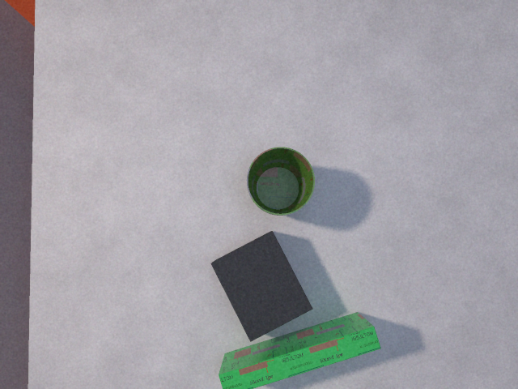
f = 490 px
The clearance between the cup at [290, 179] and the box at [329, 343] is 6.0 inches.
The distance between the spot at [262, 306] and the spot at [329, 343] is 3.6 inches.
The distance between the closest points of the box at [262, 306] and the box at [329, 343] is 0.7 inches.
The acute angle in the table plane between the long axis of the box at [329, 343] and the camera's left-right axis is 17 degrees.
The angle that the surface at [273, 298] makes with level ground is 0 degrees.
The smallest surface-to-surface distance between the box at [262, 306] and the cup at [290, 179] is 0.8 inches.
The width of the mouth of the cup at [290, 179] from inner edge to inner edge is 3.0 inches.
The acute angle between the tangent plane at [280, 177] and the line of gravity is 90 degrees.
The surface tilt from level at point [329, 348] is 0 degrees.
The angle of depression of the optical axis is 86 degrees.
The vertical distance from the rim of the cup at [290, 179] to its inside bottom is 4.1 inches.
